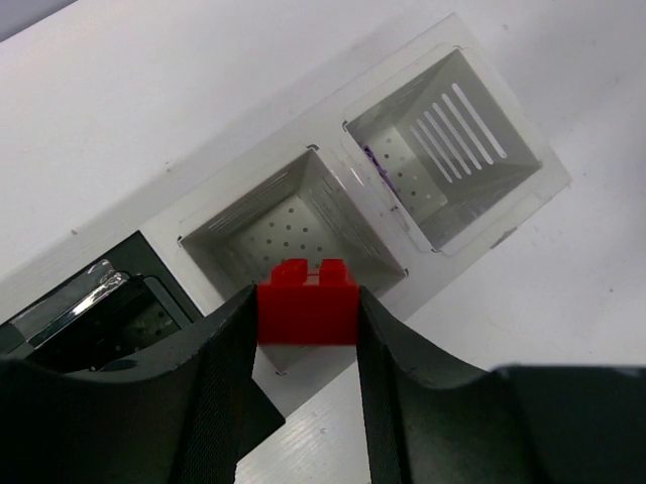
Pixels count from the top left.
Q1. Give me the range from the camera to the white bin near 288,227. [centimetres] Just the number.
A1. 28.5

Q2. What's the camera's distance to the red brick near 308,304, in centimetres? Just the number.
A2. 13.3

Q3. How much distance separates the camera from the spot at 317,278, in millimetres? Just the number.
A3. 141

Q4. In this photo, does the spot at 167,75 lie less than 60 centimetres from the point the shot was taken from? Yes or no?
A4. Yes

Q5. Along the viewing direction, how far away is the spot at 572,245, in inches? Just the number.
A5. 13.6

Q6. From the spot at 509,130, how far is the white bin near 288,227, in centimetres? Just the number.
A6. 15.4

